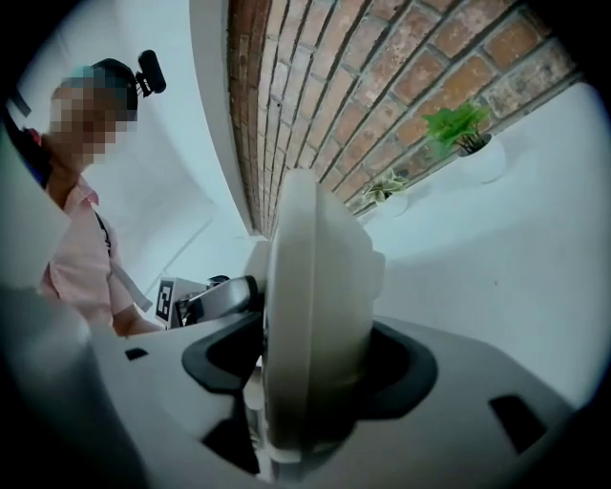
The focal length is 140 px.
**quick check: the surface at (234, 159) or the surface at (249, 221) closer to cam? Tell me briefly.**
The surface at (234, 159) is closer to the camera.

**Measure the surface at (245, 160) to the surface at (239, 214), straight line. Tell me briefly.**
Close to 0.69 meters.

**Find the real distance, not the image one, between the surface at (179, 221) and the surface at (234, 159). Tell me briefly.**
~2.15 meters

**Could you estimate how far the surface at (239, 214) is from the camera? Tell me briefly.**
That's 1.32 meters.

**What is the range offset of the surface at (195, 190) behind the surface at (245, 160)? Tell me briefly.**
Approximately 1.39 meters.

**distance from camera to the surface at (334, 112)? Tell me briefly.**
Roughly 0.27 meters.

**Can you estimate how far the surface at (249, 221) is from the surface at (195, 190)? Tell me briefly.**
I'd say 1.47 meters.

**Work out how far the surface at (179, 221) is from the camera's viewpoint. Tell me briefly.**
The surface at (179, 221) sits about 1.99 meters away.

